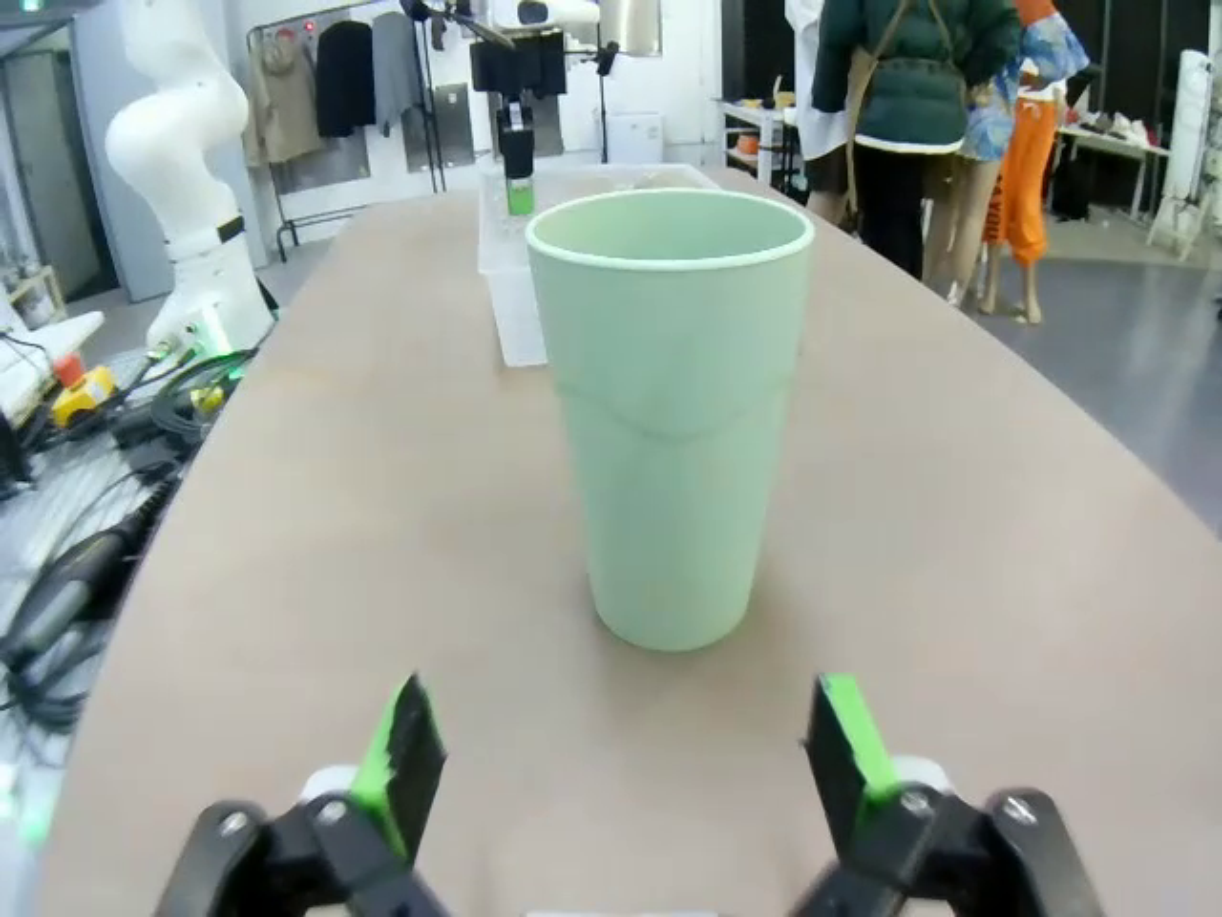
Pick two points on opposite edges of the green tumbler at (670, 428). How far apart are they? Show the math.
Physical size ≈ 17.1 cm
Opposite edges: (670, 190), (670, 650)
Apparent size = 650 − 190 = 460 px
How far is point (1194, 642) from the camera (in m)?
0.23
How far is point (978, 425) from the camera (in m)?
0.39
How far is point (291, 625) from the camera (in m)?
0.28
